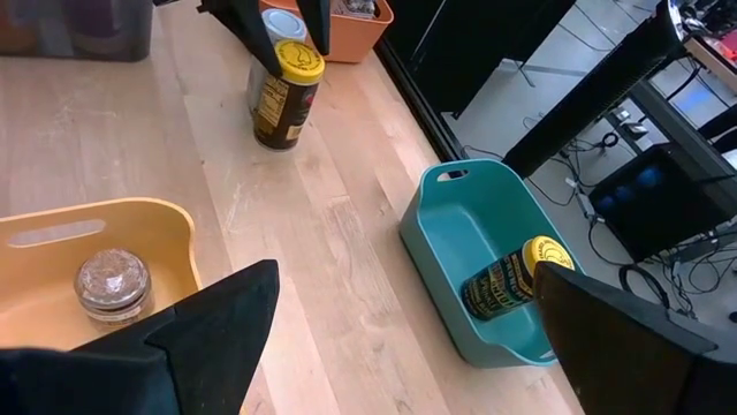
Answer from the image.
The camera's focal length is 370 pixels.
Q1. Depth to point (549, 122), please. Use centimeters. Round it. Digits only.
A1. 145

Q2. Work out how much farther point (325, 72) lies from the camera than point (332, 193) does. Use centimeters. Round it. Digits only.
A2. 11

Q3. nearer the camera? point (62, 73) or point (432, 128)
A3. point (62, 73)

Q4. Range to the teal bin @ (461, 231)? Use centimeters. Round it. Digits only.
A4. 45

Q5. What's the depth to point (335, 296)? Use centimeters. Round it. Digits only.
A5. 34

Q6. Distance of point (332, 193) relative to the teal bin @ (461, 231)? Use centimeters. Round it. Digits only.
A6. 16

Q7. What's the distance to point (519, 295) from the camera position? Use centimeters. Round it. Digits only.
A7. 34

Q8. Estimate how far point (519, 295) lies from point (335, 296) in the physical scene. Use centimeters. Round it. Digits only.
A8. 17

